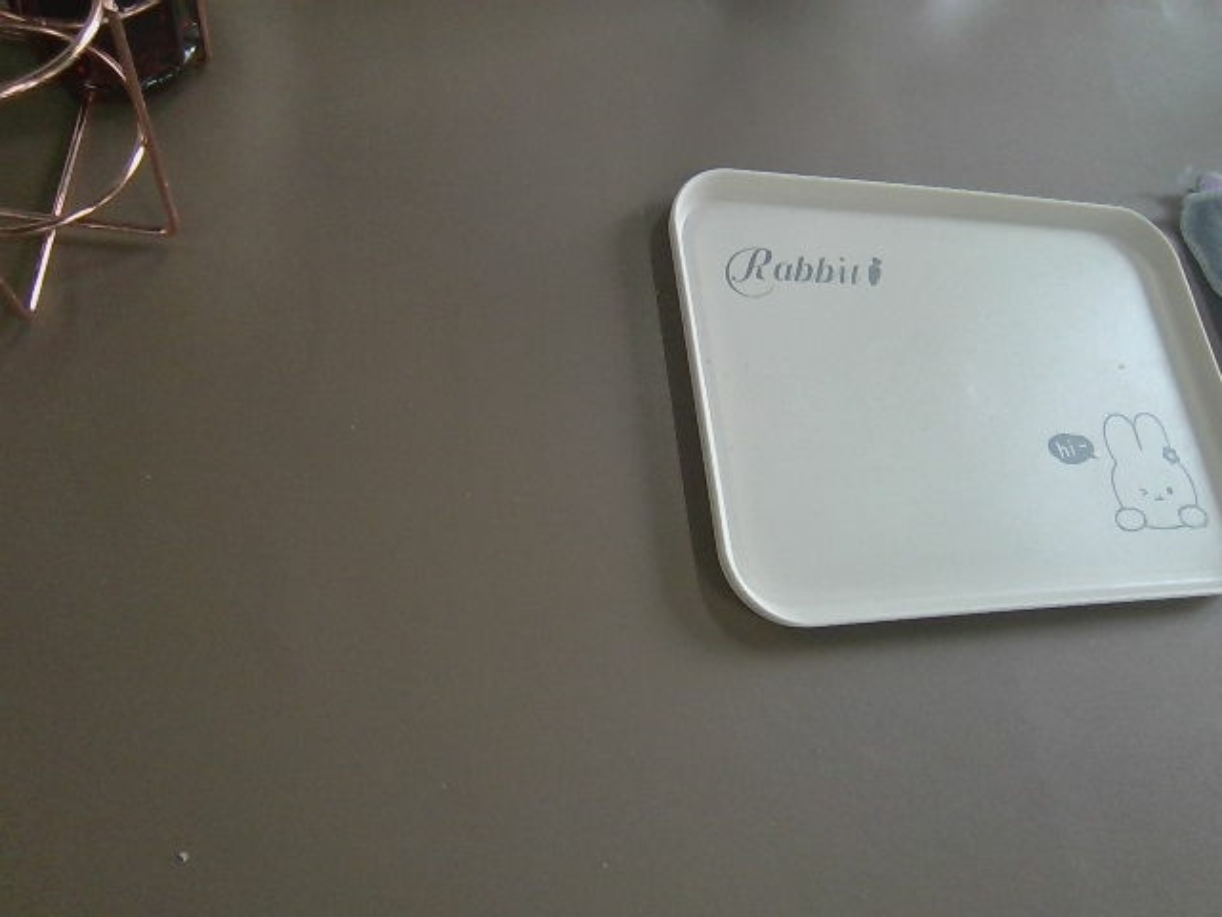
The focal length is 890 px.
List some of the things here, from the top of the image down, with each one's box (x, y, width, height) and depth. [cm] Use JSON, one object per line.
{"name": "dark glass bottle", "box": [8, 0, 194, 96], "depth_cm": 35.3}
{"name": "white rectangular tray", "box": [670, 170, 552, 457], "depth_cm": 42.7}
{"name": "gray cloth", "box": [1180, 172, 42, 122], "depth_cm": 52.6}

